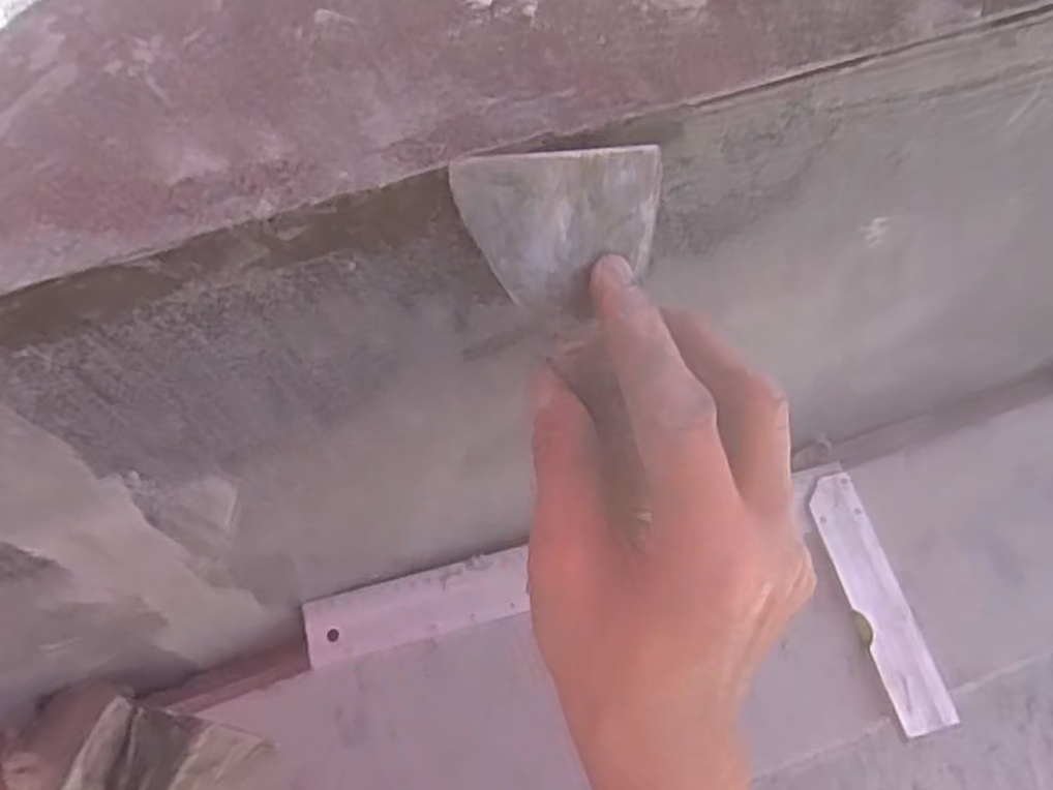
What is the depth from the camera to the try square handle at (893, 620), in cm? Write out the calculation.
Edge pixels: (821, 475), (934, 731)
Physical size across the view ≈ 16.9 cm
Apparent size = √((934 − 821)² + (731 − 475)²) = 280 px
Focal length ≈ 810 px
Depth = focal length × physical size / apparent size = 810 × 16.9 / 280 = 48.9 cm
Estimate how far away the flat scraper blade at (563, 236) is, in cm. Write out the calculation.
Edge pixels: (451, 195), (661, 195)
Physical size across the view ≈ 6.1 cm
Apparent size = 661 − 451 = 210 px
Depth = focal length × physical size / apparent size = 810 × 6.1 / 210 = 23.5 cm
